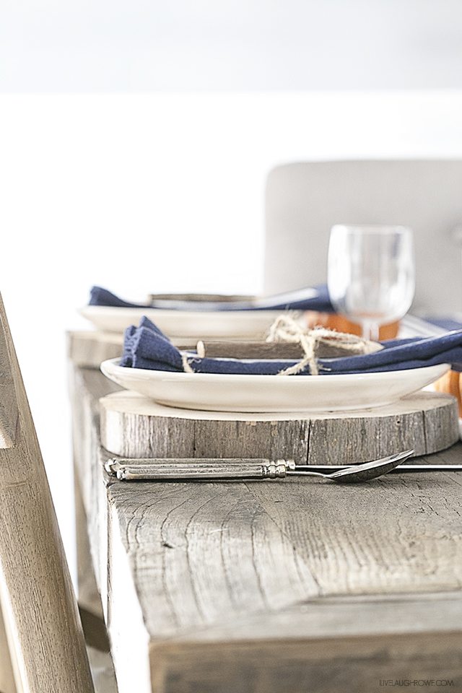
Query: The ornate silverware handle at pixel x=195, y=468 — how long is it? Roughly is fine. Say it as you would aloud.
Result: one hundred twenty-three millimetres
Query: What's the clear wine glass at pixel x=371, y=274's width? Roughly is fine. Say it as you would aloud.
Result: eighty-seven millimetres
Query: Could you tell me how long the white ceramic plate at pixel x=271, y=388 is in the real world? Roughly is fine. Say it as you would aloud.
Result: two hundred thirty-five millimetres
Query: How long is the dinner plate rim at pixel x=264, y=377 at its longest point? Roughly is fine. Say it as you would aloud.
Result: two hundred forty millimetres
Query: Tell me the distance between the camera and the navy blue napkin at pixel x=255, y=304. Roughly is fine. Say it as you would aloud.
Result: one thousand five hundred eight millimetres
